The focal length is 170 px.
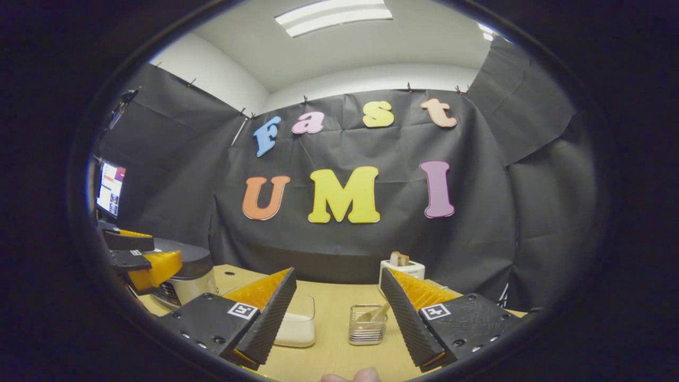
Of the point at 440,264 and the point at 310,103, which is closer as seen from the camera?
the point at 440,264

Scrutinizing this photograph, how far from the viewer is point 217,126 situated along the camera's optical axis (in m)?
0.977

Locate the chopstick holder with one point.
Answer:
[366, 324]

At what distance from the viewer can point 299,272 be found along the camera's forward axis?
82.9 cm

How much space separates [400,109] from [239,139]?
4.049 ft

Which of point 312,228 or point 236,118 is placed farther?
point 236,118

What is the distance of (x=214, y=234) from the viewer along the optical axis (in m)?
1.001

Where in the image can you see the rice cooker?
(185, 270)

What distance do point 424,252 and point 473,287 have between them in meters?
0.376

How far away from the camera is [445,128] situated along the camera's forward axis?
756mm

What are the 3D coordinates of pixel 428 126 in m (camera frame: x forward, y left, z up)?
(0.790, -0.496, 0.503)

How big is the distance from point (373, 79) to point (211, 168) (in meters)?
1.789

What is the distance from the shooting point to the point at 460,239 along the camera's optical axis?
26.01 inches

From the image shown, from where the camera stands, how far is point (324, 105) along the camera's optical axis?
1073mm

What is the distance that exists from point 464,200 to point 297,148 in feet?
3.248

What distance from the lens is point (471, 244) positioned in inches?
24.90

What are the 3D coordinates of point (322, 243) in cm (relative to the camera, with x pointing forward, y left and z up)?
(82.6, 7.8, -20.7)

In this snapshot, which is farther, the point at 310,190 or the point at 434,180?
the point at 310,190

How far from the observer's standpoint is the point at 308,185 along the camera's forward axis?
927 millimetres

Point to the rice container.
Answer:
(297, 323)
